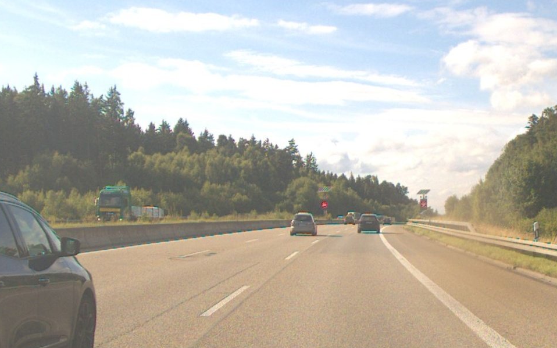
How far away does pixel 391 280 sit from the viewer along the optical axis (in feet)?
69.6

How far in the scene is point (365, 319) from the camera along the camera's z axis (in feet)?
44.2

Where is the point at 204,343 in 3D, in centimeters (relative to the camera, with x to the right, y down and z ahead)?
(-84, 186, 1087)

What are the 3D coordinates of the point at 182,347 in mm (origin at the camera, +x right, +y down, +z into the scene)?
(-1071, 1858, 10589)

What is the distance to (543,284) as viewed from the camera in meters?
20.4

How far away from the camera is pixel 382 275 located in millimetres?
23062

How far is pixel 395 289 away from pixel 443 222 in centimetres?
4734

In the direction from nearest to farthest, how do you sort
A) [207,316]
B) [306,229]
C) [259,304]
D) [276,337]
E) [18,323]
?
[18,323], [276,337], [207,316], [259,304], [306,229]

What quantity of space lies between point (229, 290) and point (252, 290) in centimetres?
56

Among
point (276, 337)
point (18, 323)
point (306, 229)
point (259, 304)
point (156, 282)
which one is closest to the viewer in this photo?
point (18, 323)

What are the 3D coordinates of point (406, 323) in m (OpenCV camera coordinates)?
(1.80, 2.01, 13.07)

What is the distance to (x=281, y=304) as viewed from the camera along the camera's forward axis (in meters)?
15.5

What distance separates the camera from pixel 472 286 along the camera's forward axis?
772 inches

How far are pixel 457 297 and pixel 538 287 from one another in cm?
326

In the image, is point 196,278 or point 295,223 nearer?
point 196,278

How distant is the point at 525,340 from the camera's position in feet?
36.5

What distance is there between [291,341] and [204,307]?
163 inches

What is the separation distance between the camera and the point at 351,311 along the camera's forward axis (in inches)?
572

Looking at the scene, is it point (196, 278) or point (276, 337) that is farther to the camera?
point (196, 278)

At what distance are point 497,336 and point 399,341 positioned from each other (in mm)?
1371

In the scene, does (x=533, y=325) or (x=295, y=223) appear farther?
(x=295, y=223)

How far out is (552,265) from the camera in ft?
80.3

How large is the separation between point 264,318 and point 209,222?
54644mm
